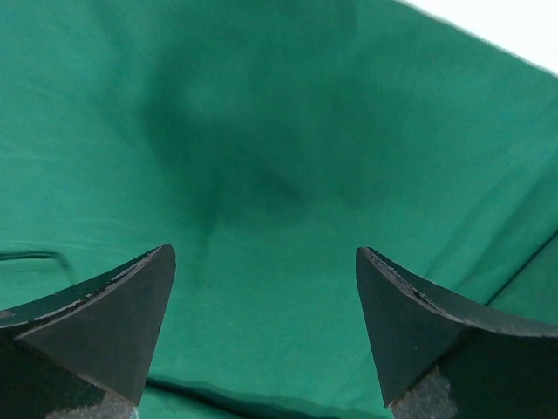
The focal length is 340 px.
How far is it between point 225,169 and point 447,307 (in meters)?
0.111

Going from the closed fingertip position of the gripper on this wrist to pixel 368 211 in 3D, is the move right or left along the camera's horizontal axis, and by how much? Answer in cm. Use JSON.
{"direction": "right", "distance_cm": 5.2}

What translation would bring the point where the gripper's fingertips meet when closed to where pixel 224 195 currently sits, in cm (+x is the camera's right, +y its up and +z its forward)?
(-2.1, 2.6, 1.8)

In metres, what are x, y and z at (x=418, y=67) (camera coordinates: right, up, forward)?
(0.058, 0.060, 0.141)

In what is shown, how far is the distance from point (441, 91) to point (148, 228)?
0.152 metres

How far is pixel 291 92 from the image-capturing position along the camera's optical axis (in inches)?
5.65

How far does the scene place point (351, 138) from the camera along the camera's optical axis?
15.5cm

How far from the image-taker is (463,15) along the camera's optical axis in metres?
0.131

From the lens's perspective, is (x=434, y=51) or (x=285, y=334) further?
(x=285, y=334)

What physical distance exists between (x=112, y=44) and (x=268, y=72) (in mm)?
61

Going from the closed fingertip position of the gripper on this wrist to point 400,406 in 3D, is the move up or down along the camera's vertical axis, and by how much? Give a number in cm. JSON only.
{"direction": "down", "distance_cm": 3.7}

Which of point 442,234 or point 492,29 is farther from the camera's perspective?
point 442,234

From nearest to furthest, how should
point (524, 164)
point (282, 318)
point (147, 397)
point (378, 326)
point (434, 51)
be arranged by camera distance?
point (378, 326)
point (434, 51)
point (524, 164)
point (282, 318)
point (147, 397)

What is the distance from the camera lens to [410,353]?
0.292ft

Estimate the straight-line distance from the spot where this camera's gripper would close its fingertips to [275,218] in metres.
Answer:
0.030

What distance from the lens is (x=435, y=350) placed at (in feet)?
0.246

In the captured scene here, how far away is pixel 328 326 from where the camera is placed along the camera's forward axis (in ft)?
0.724

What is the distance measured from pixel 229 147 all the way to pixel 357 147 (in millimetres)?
58

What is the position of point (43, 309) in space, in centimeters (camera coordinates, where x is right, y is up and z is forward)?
(-5.4, -2.2, 7.9)

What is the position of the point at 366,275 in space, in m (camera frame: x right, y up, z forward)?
(0.035, -0.024, 0.133)

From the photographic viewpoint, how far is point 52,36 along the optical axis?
0.423 ft

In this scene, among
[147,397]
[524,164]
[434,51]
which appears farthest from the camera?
[147,397]

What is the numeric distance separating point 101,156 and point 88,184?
0.017m

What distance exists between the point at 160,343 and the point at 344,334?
0.120 meters

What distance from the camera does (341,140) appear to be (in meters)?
0.156

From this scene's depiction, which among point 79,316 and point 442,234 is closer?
point 79,316

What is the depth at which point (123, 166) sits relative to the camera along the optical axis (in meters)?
0.158
